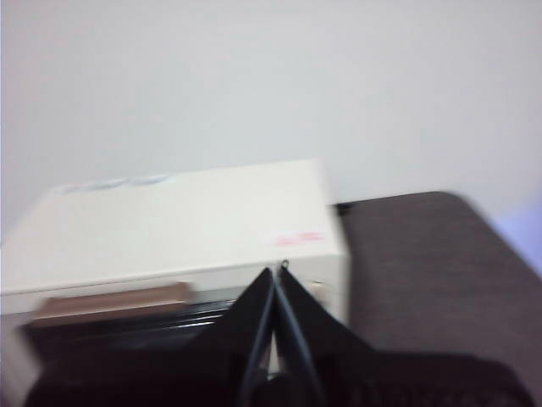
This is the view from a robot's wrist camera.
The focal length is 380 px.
Of the beige handle at (111, 303) and the point at (401, 41), the one nearer the lens is the beige handle at (111, 303).
A straight line from the beige handle at (111, 303) to the point at (401, 41) would be 596 mm long.
From the lens, the oven at (186, 228) is about 410 mm away.
In this image, the depth of the point at (447, 309) is roughly 545 mm.
The point at (462, 236) has a depth from the camera of 680 mm.
